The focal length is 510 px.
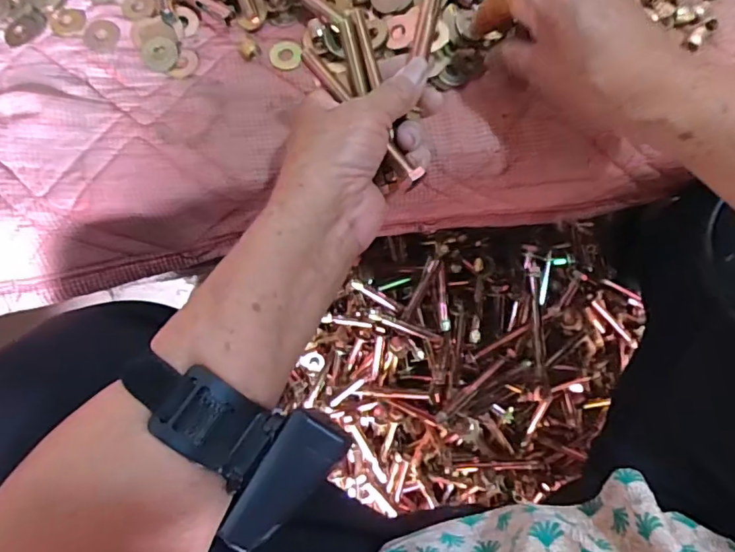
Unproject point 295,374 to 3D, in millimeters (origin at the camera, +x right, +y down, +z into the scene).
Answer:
(-104, 144, 742)

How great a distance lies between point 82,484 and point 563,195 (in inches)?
15.06

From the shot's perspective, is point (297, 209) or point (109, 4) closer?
point (297, 209)

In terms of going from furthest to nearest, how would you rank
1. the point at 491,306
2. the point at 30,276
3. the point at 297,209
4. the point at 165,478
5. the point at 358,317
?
the point at 358,317, the point at 491,306, the point at 30,276, the point at 297,209, the point at 165,478

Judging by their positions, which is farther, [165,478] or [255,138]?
[255,138]

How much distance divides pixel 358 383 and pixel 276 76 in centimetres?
40.6

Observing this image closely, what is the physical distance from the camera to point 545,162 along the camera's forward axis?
37.8cm

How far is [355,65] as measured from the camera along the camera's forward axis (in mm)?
307

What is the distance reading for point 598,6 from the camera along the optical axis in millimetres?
276

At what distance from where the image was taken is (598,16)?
0.276 m

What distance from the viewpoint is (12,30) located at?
0.368 meters

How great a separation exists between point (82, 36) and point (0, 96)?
71mm

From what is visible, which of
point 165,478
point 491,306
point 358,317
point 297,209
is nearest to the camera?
point 165,478

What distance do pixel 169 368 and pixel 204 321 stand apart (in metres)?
0.026

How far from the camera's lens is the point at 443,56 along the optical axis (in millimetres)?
370

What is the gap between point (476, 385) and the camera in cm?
54.0

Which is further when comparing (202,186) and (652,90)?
(202,186)

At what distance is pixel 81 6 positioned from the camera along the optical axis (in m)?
0.377

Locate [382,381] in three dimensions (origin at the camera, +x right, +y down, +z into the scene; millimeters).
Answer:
(18, 132, 632)

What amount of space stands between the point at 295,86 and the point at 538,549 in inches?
13.30

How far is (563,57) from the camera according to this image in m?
0.291

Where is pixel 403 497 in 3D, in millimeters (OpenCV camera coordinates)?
(48, 296, 680)

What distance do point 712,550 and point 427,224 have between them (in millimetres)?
296
